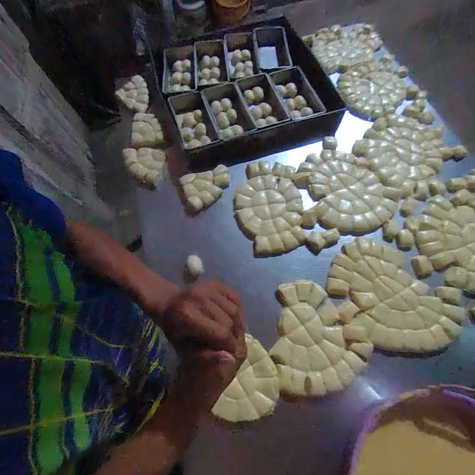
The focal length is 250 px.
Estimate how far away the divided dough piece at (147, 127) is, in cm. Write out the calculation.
Endpoints: (147, 113), (147, 146)
True span ≈ 9.7 cm
Span in pixels = 146 - 113 = 33 px
Distance from the camera = focal length · true span / span in pixels = 250 · 9.7 / 33 = 73.5 cm
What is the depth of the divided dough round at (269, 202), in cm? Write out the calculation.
Endpoints: (266, 161), (266, 256)
True span ≈ 23.6 cm
Span in pixels = 256 - 161 = 95 px
Distance from the camera = focal length · true span / span in pixels = 250 · 23.6 / 95 = 62.1 cm
